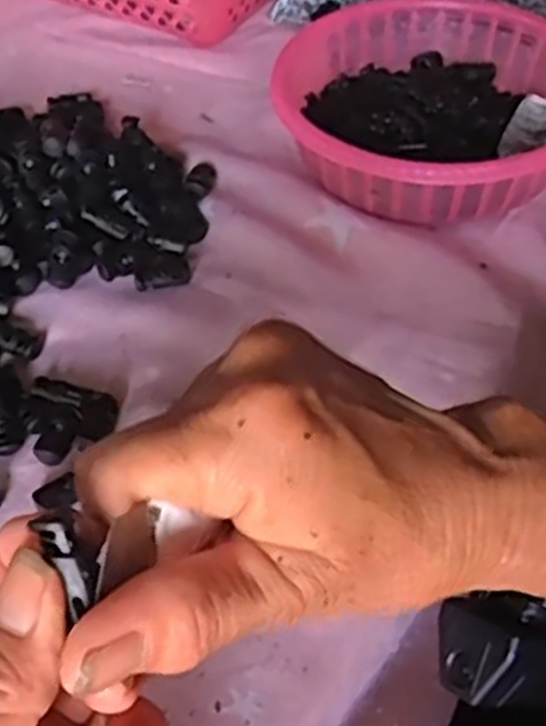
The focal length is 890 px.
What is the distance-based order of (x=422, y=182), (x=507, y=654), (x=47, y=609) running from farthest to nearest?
(x=422, y=182) > (x=507, y=654) > (x=47, y=609)

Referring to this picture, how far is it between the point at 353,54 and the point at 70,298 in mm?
240

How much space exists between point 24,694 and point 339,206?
0.34m

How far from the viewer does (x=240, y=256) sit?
456 millimetres

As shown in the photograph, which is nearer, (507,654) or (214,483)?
(214,483)

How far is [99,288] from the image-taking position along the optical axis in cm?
44.1

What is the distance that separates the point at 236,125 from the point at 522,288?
0.655 ft

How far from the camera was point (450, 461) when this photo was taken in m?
0.24

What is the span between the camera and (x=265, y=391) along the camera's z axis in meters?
0.20

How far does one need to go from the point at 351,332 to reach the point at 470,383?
2.43 inches

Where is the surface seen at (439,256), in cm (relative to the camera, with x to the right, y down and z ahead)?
(8.2, -5.2, 45.2)

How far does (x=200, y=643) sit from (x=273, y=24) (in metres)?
0.51

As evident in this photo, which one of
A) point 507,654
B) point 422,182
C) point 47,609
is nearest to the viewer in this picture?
point 47,609

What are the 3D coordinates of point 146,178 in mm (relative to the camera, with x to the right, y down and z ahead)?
(-67, -95, 471)

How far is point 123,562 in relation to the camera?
0.20m

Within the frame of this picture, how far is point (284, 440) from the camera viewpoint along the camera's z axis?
7.91 inches

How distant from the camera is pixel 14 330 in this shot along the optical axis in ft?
1.36

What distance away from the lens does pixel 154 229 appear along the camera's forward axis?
0.46m

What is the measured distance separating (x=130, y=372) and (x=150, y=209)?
9.7cm

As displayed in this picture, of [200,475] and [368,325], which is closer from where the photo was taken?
[200,475]

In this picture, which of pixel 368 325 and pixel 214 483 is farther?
pixel 368 325

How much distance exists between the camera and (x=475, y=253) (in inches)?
17.79

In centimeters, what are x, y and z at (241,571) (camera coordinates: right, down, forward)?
(-0.7, 4.9, 20.5)
